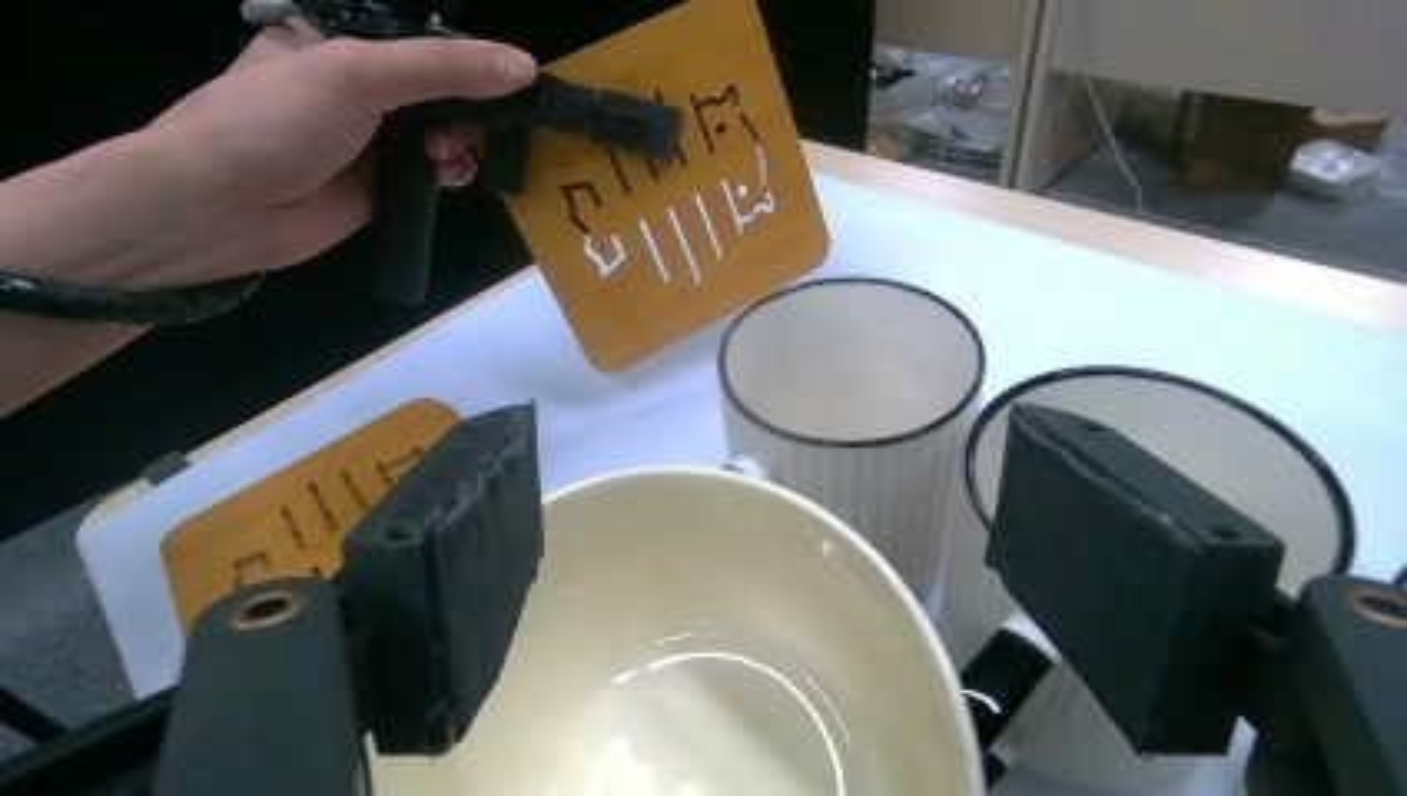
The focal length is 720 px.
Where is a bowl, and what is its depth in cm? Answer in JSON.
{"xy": [665, 648], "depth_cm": 19.2}
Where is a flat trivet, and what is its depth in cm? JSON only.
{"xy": [283, 499], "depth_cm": 34.7}
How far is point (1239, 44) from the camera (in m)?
1.33
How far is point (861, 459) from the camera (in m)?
0.21
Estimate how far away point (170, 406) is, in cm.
112.9
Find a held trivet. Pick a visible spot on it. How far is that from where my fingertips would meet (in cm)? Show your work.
Where the fingertips would meet: pixel (760, 441), depth: about 11.2 cm
Held trivet: pixel (671, 200), depth: about 34.2 cm
Ahead = object depth - fingertip depth = 34.2 - 11.2 = 23.0 cm
Right of the fingertips: about -2.3 cm
Down from the fingertips: about -10.1 cm
Distance = sqrt(ahead^2 + right^2 + down^2) = sqrt(23.0^2 + (-2.3)^2 + (-10.1)^2) = 25.2 cm
